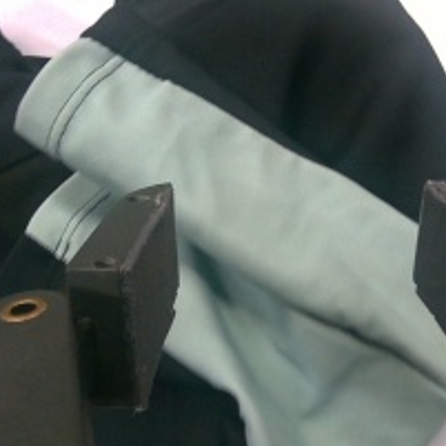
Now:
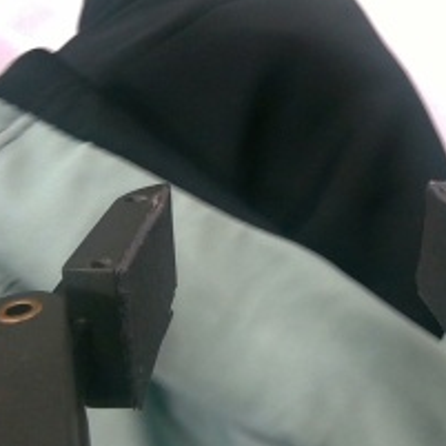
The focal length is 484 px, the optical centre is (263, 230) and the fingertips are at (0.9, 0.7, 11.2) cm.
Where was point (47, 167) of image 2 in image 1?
[138, 98]
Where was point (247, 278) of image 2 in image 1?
[301, 194]
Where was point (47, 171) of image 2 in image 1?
[138, 101]
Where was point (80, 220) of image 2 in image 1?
[169, 140]
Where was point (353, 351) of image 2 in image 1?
[388, 256]
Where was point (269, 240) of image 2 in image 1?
[316, 168]
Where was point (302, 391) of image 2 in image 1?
[351, 281]
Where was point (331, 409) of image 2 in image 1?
[375, 295]
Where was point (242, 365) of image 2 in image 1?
[303, 259]
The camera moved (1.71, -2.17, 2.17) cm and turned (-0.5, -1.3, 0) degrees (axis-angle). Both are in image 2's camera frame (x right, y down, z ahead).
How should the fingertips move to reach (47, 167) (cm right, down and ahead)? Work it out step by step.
In image 1: (138, 98)
Lens distortion: small
With the camera's turn undone = (138, 98) rotated by (0.5, 1.3, 0) degrees = (149, 94)
Disparity in x = 149 - 47 = 102 px
Pixels from centre = 149 - 263 = -114 px
Depth = (focal length × move right - pixels from centre × move ahead) / disparity = (484 × 1.71 - (-114) × 2.17) / 102 = (827.64 - (-247.38)) / 102 = 1075.02 / 102 = 10.5 cm
Right of the camera = (x - centre x) × depth / focal length = (47 - 263) × 10.5 / 484 = -4.7 cm
Down from the camera = (y - centre y) × depth / focal length = (167 - 230) × 10.5 / 484 = -1.4 cm
From the fingertips = (right, down, depth) - fingertips = (-4.7, -1.4, 10.5) - (0.9, 0.7, 11.2) = (-5.6, -2.1, -0.7) cm
Between the fingers? no
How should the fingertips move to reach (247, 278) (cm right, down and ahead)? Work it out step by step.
In image 1: (301, 194)
Lens distortion: small
With the camera's turn undone = (301, 194) rotated by (0.5, 1.3, 0) degrees = (312, 190)
Disparity in y = 190 - 278 = -88 px
Pixels from centre = 190 - 230 = -40 px
Depth = (focal length × move down - pixels from centre × move ahead) / disparity = (484 × (-2.17) - (-40) × 2.17) / (-88) = (-1050.28 - (-86.8)) / (-88) = -963.48 / (-88) = 10.9 cm
Right of the camera = (x - centre x) × depth / focal length = (247 - 263) × 10.9 / 484 = -0.4 cm
Down from the camera = (y - centre y) × depth / focal length = (278 - 230) × 10.9 / 484 = 1.1 cm
From the fingertips = (right, down, depth) - fingertips = (-0.4, 1.1, 10.9) - (0.9, 0.7, 11.2) = (-1.3, 0.4, -0.3) cm
Between the fingers? yes
